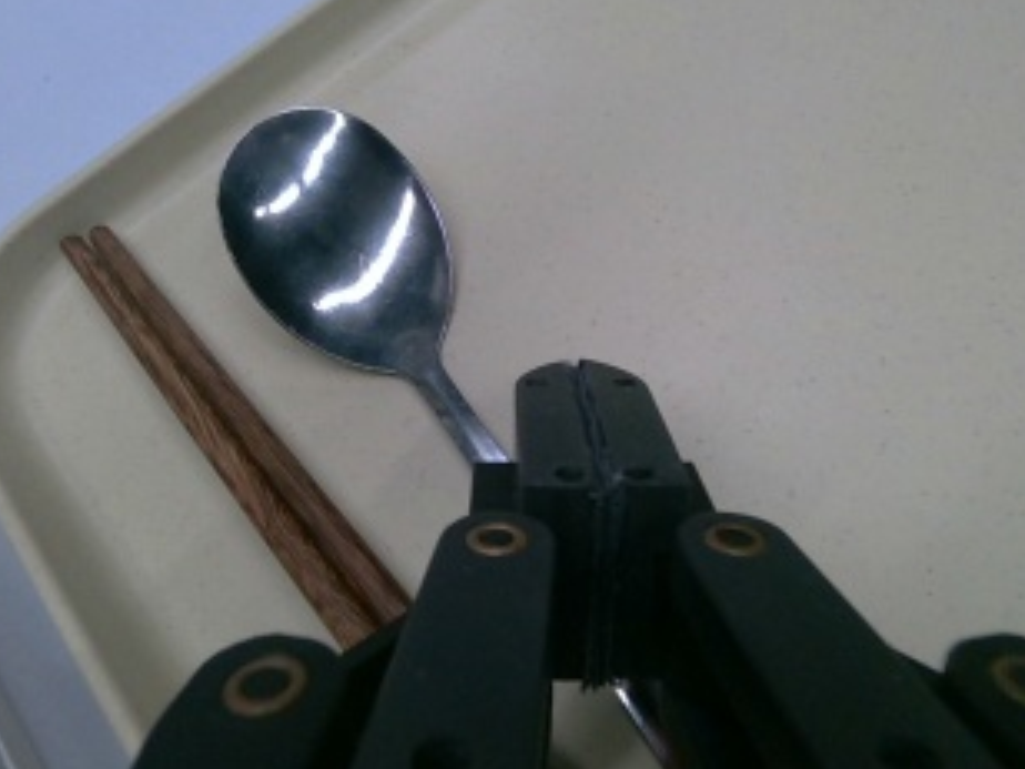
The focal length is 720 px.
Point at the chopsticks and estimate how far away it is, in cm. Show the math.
Location: (231, 437)
Edge pixels: (202, 449), (254, 408)
Apparent size = sqrt((254 - 202)^2 + (449 - 408)^2) = 66 px
Physical size ≈ 1.1 cm
Distance = focal length * physical size / apparent size = 720 * 1.1 / 66 = 12.0 cm
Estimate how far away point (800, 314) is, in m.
0.12
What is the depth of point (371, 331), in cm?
12.5
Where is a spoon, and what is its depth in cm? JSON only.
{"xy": [337, 241], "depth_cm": 11.0}
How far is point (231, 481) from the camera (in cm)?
11.7
